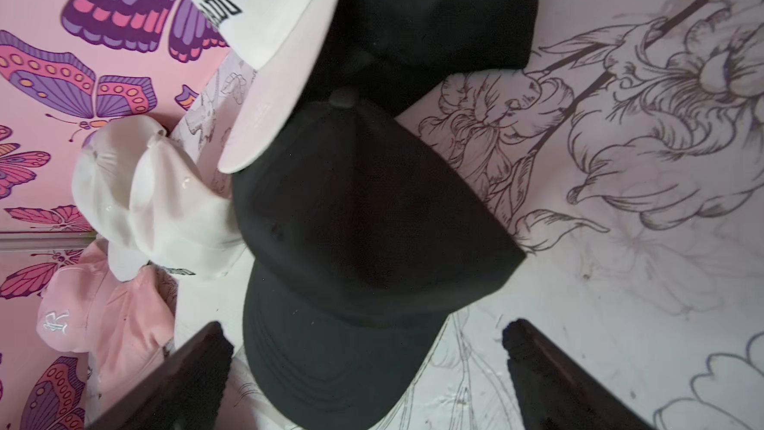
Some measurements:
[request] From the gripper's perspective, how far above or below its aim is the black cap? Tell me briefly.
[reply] 0.008 m up relative to the gripper axis.
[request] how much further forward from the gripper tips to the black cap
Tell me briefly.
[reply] About 0.037 m along the axis.
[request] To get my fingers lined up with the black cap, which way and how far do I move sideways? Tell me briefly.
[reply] 0.004 m right, approximately.
